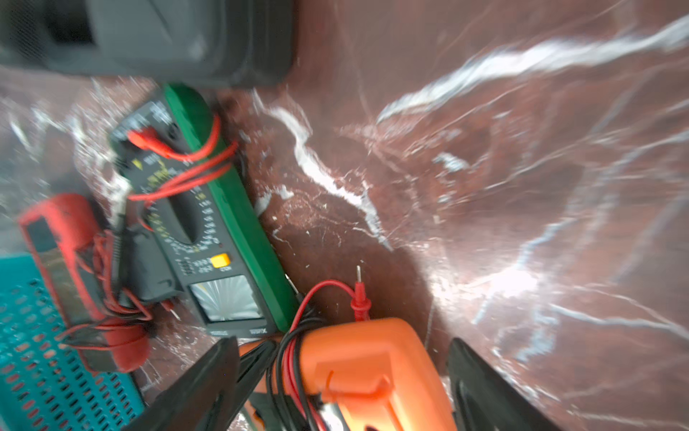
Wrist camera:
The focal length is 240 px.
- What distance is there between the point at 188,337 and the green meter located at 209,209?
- roughly 0.191 m
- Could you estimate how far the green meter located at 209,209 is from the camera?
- roughly 0.155 m
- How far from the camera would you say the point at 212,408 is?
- roughly 0.082 m
